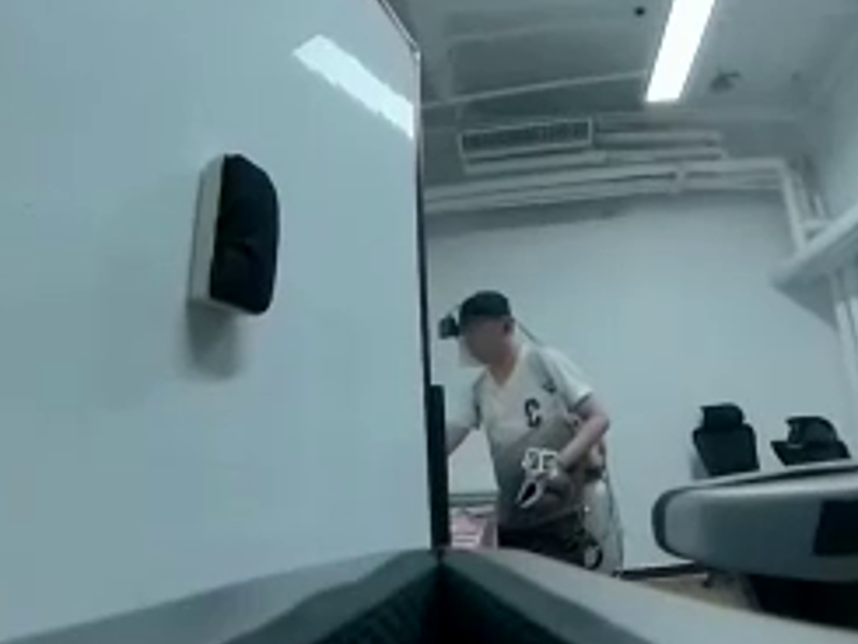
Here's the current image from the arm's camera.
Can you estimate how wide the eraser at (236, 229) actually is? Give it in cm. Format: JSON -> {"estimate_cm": 5.7}
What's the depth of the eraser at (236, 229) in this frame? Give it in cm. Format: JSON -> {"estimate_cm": 34.1}
